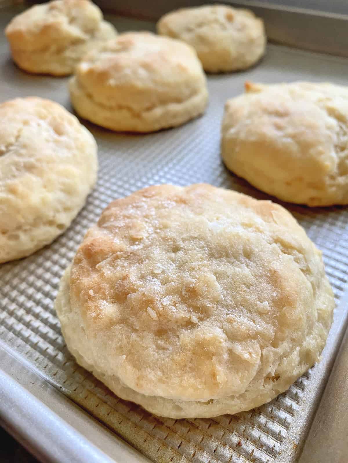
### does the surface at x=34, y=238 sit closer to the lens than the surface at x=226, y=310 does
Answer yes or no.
no

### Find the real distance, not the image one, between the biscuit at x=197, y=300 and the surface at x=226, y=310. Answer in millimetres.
8

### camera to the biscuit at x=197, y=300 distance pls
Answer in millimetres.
154

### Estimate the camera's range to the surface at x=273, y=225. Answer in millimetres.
173

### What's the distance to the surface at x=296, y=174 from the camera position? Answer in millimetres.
205

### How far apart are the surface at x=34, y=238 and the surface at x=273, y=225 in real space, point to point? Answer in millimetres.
79

